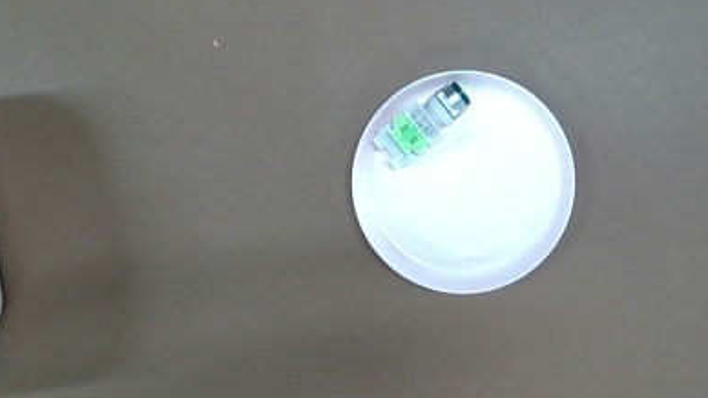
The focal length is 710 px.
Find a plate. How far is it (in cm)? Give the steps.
Pixel: (466, 219)
Endpoints: (463, 72), (463, 293)
Apparent span = 293 - 72 = 221 px
True span ≈ 18.5 cm
Depth = focal length · true span / apparent span = 710 · 18.5 / 221 = 59.4 cm
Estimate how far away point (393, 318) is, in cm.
61.6
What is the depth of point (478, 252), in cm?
60.6
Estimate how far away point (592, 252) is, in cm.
60.6
